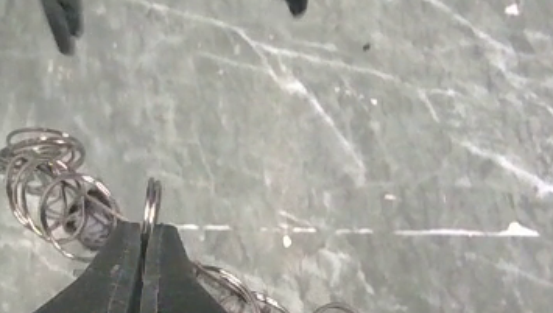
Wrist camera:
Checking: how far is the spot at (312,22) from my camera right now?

55.5 centimetres

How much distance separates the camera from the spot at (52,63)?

53.2 centimetres

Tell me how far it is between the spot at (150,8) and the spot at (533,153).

31.5 centimetres

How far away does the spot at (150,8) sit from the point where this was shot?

55.2 centimetres

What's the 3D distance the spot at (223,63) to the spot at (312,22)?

7.9 centimetres

